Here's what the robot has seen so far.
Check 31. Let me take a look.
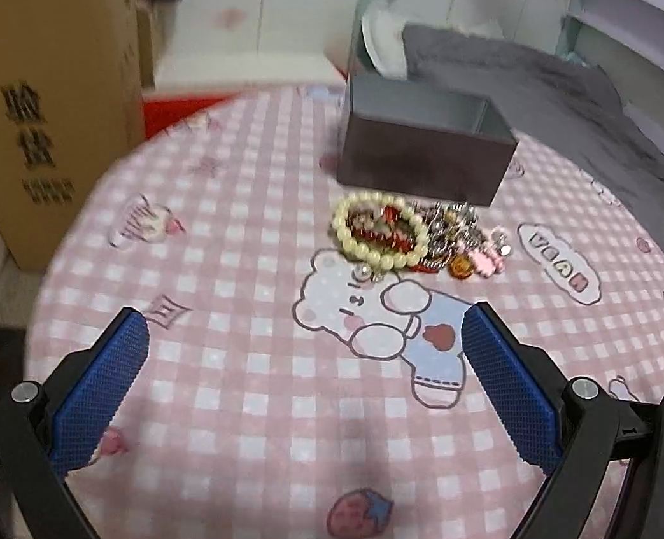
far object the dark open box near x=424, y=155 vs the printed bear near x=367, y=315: The dark open box.
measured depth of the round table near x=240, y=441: 17.3 centimeters.
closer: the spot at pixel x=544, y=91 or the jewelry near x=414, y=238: The jewelry near x=414, y=238.
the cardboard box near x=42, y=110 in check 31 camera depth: 61.9 centimeters.
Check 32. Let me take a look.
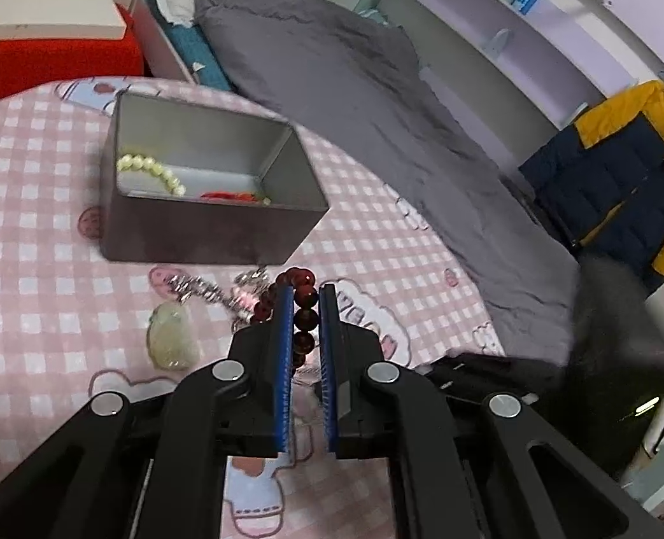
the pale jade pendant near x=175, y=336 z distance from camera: 22.3 centimeters.
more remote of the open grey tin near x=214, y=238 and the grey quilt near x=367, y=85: The grey quilt.
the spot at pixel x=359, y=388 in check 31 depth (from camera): 20.3 centimeters.
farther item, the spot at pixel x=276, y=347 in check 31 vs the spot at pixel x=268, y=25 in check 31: The spot at pixel x=268, y=25 in check 31.
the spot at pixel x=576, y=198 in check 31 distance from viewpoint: 36.9 centimeters.
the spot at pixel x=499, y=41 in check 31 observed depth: 120.3 centimeters.
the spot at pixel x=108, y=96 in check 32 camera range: 28.4 centimeters.
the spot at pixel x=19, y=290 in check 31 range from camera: 89.3 centimeters.
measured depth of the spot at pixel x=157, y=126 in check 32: 24.8 centimeters.
